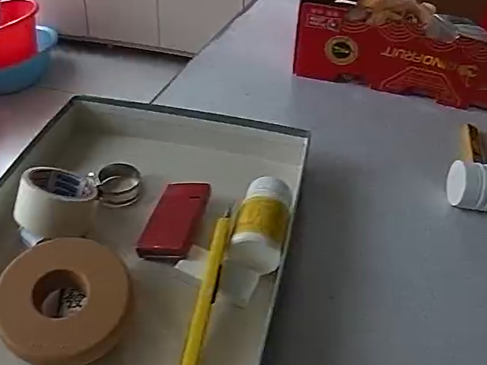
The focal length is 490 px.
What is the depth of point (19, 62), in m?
1.385
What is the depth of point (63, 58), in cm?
159.7
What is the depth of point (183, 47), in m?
1.471
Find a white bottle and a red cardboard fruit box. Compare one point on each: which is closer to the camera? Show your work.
White bottle: pixel (258, 240), depth ≈ 28.8 cm
Red cardboard fruit box: pixel (337, 48), depth ≈ 45.7 cm
Depths: 28.8 < 45.7
Answer: white bottle
